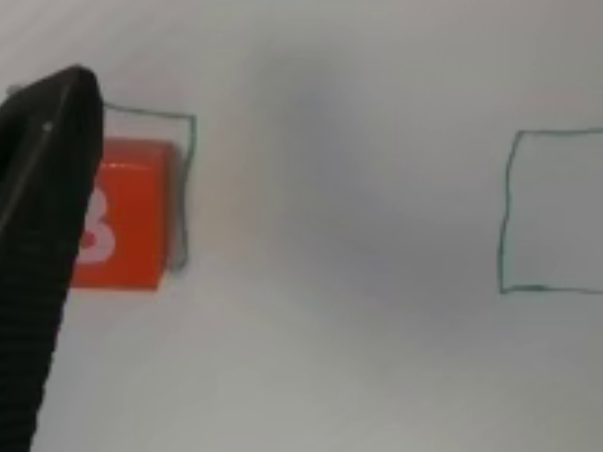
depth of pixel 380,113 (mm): 210
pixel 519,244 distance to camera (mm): 222
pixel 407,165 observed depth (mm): 215
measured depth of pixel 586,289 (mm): 226
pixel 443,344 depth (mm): 231
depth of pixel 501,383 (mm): 235
